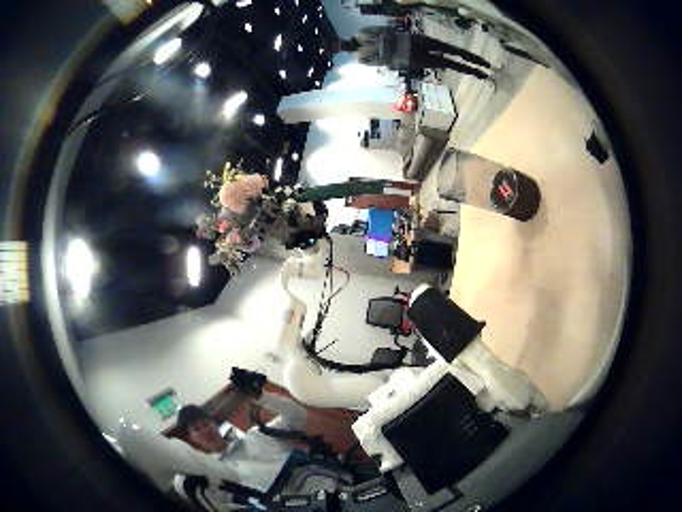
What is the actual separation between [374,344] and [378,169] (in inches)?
162.95

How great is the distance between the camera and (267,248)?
115.40 inches

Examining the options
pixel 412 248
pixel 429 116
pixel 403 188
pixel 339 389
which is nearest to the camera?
pixel 339 389

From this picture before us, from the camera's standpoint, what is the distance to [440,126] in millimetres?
1863

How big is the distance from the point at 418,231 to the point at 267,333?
216.6cm

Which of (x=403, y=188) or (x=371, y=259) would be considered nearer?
(x=371, y=259)

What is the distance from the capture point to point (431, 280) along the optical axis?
248.9cm

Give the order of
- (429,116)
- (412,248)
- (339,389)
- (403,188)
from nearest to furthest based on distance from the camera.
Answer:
(339,389) < (412,248) < (429,116) < (403,188)

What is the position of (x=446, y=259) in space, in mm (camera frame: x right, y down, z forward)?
(1616, 101, 2084)

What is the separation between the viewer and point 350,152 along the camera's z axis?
418.1 cm

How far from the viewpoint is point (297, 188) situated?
38.7 centimetres

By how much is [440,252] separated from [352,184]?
236.4cm

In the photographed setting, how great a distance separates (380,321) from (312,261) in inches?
74.47

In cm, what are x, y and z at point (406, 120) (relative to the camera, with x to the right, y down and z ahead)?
(137.3, -260.3, 244.8)

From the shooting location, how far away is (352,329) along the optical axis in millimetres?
2117

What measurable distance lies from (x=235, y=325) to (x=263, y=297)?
0.618m

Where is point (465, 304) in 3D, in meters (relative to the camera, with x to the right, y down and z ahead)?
(0.486, 0.195, 0.486)

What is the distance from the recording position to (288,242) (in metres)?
0.488

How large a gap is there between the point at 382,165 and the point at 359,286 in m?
3.379

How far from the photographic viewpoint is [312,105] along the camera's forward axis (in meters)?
2.787

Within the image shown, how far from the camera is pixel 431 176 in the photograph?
293.9 centimetres

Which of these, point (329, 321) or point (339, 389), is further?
point (329, 321)

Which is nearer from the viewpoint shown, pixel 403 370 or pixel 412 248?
pixel 403 370
